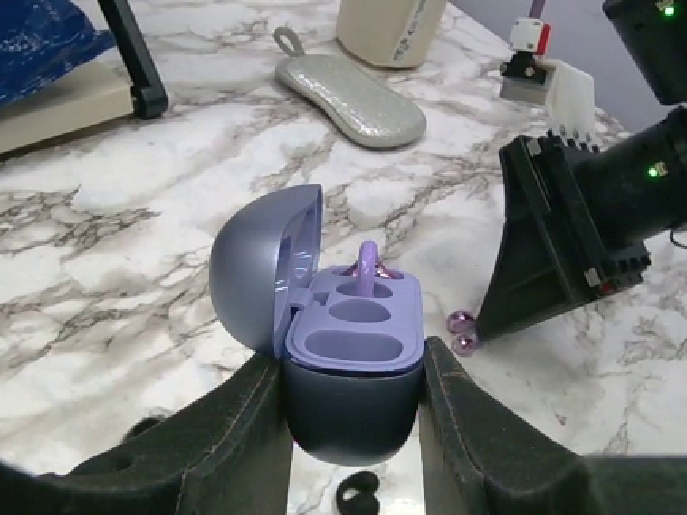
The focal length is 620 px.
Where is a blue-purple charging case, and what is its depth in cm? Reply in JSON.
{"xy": [350, 349], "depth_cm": 12.4}
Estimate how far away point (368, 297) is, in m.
0.14
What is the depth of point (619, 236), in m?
0.34
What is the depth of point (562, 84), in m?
0.37
